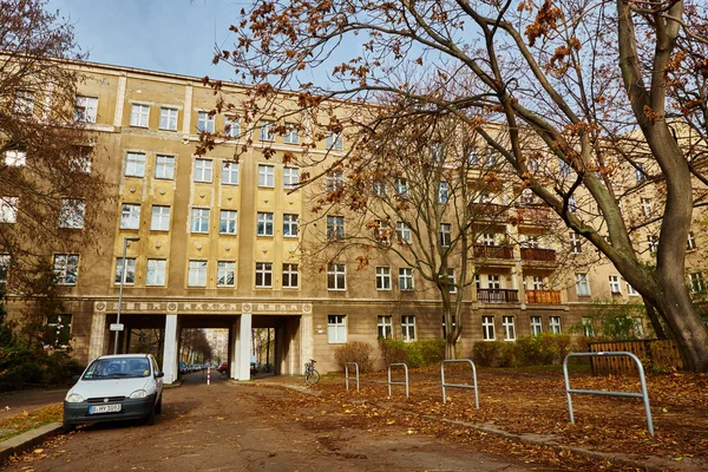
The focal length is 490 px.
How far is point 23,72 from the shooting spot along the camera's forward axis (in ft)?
46.5

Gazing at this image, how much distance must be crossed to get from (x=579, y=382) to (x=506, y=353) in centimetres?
1913

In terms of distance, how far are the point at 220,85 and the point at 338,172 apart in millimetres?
3020

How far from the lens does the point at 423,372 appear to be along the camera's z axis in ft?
81.4

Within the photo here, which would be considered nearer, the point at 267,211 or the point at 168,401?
the point at 168,401

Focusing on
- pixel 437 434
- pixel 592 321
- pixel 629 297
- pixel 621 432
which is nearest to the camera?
pixel 621 432

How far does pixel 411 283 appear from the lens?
3362 cm

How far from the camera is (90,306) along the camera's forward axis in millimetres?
27281

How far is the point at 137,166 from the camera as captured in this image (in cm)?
3017

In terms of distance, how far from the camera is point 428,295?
33.6 metres

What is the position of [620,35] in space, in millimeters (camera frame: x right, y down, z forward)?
(6182, -4647, 11305)

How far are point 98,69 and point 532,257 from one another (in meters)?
32.6

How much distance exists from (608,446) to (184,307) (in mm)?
26629

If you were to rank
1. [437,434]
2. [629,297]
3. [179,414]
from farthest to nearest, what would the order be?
[629,297] > [179,414] > [437,434]

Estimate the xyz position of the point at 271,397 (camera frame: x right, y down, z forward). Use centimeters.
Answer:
(-297, 583, 1761)

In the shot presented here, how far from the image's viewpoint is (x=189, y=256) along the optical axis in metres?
29.6

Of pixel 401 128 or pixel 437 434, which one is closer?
pixel 437 434

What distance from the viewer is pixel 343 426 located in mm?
8953

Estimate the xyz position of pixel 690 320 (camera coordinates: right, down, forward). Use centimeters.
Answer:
(726, 182, 1048)

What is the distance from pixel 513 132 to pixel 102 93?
94.5 feet

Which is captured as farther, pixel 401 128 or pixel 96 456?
pixel 401 128

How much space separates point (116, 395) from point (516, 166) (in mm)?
9499

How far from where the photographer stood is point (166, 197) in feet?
99.0
